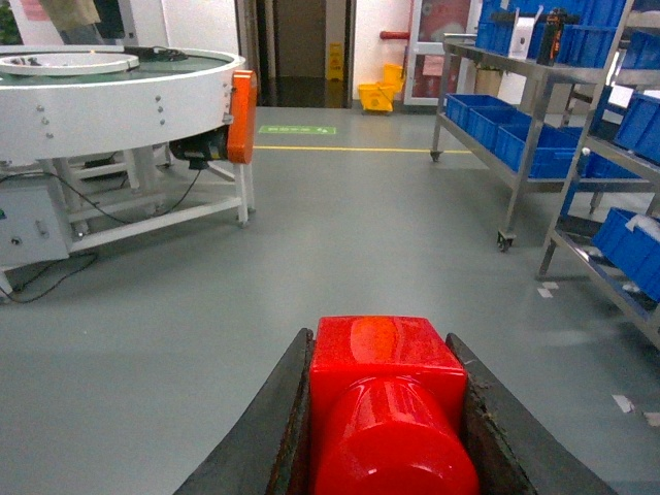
Q: How much distance separates the camera from the surface at (x=589, y=126)?
A: ~1.6 m
Q: Is the surface at (x=602, y=468) farther from the camera than the surface at (x=526, y=432), or is it the other way around?
A: The surface at (x=602, y=468)
Q: Estimate depth: the surface at (x=519, y=145).
A: ~2.1 m
Q: Range to the surface at (x=563, y=46)?
A: ~2.0 m
Q: Give me the depth of the surface at (x=529, y=42).
A: ~2.2 m
